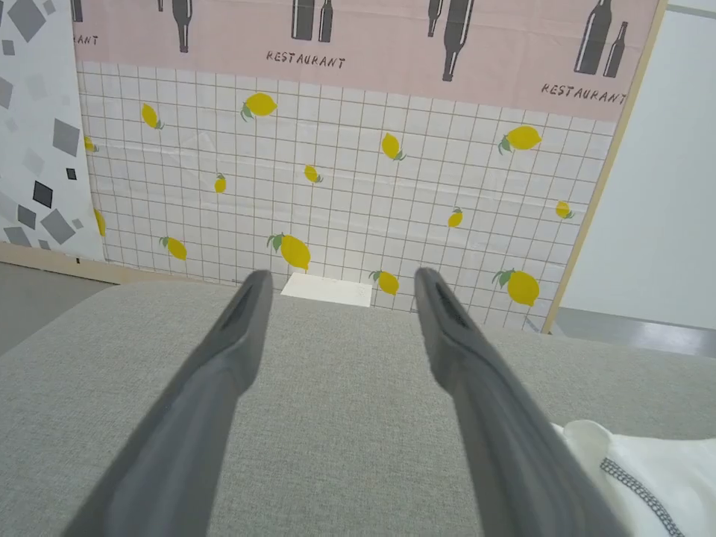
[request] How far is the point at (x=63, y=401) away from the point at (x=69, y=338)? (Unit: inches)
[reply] 3.8 inches
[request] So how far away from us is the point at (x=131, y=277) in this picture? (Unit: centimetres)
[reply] 105.5 centimetres
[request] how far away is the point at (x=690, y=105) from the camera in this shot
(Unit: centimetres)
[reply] 93.1 centimetres
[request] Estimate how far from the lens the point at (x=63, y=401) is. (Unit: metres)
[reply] 0.267 metres
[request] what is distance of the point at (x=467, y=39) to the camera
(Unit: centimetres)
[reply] 75.6 centimetres
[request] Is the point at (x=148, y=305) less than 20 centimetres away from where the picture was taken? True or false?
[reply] False
